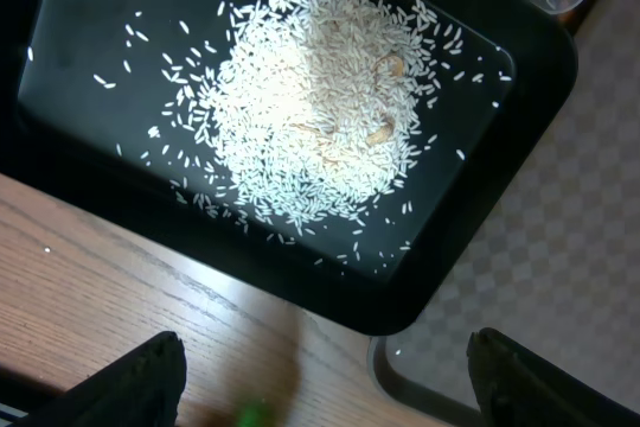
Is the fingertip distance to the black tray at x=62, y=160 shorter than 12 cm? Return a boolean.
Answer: False
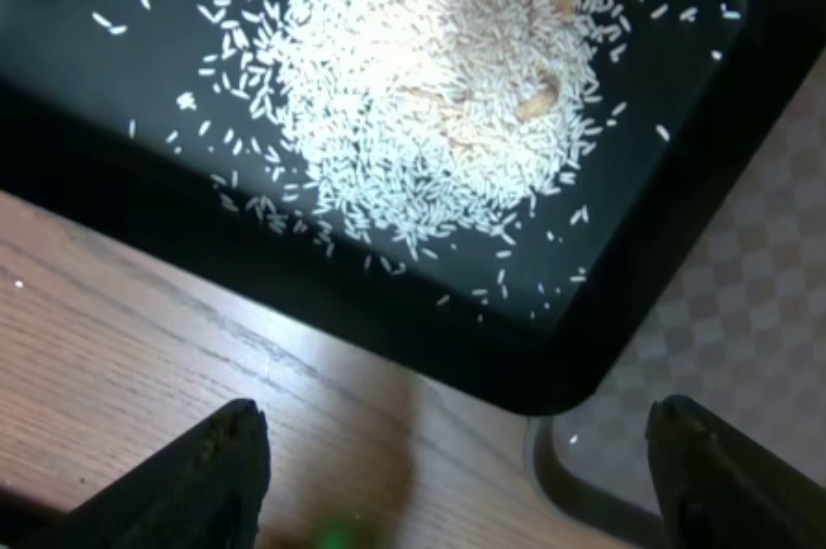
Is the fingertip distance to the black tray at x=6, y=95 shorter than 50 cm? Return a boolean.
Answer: True
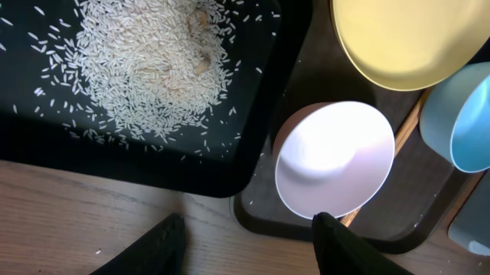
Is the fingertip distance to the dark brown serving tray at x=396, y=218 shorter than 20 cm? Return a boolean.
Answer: False
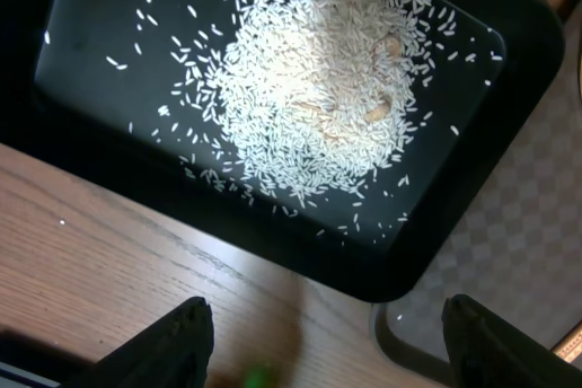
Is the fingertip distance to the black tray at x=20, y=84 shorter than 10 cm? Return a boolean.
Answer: False
